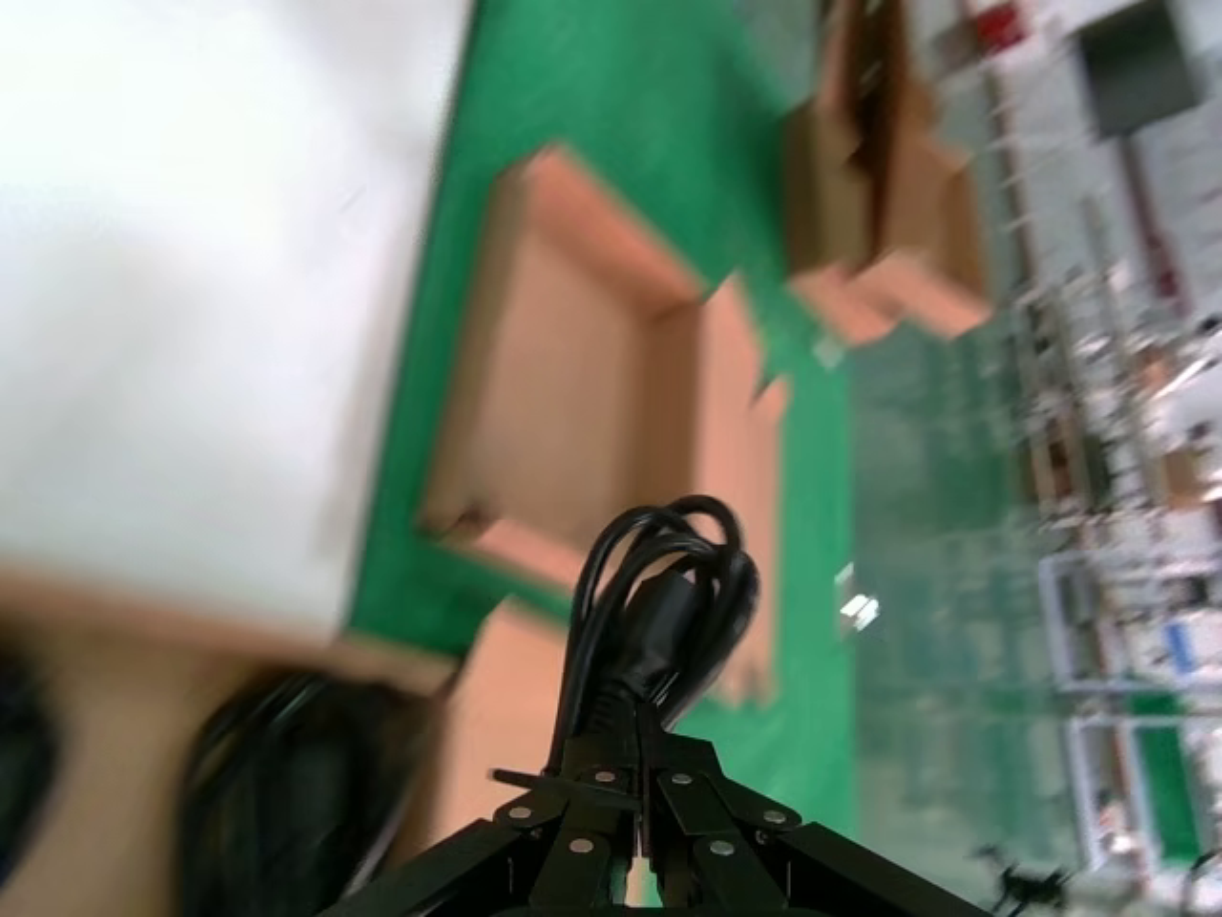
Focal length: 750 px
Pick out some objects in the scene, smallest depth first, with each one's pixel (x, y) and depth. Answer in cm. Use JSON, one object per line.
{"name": "open cardboard box", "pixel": [128, 705], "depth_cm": 26.5}
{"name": "white board", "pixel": [214, 213], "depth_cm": 34.5}
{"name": "open cardboard box", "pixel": [594, 379], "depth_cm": 52.8}
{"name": "open cardboard box", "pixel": [883, 228], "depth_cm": 73.3}

